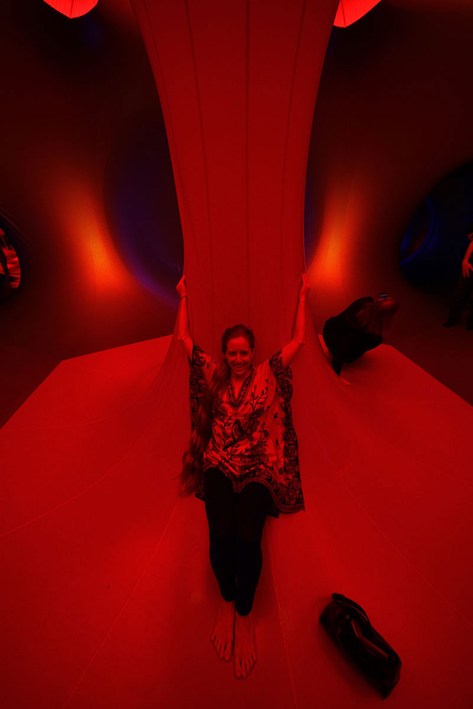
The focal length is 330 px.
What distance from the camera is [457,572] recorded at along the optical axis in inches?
41.8

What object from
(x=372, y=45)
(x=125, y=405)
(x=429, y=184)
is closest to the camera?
(x=125, y=405)

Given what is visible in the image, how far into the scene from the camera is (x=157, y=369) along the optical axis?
220cm

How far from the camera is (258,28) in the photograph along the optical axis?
2.92 feet

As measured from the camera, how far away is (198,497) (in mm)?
1160

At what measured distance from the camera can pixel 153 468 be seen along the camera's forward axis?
1322mm

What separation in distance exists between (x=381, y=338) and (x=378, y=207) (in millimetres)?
1866

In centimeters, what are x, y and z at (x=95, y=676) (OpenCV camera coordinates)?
(-37, 84, 87)

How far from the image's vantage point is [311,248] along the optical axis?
3.48m

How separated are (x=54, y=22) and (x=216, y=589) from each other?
11.8ft

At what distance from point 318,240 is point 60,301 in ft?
8.74

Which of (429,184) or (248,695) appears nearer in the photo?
(248,695)

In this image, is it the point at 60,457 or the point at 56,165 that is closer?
the point at 60,457

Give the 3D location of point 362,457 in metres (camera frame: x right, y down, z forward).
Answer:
(0.51, 0.42, 1.34)

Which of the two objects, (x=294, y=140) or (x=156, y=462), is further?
(x=156, y=462)

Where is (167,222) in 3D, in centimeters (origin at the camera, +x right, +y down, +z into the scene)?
(-74, -142, 358)

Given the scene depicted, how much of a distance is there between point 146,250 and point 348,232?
2.11m

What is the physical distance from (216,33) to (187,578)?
1579 millimetres

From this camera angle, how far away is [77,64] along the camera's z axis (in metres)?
2.57

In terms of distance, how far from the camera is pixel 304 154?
116 cm

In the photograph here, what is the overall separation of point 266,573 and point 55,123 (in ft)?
11.2

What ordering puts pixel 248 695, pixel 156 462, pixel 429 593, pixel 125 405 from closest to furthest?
pixel 248 695, pixel 429 593, pixel 156 462, pixel 125 405

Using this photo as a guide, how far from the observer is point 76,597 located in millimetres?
1019
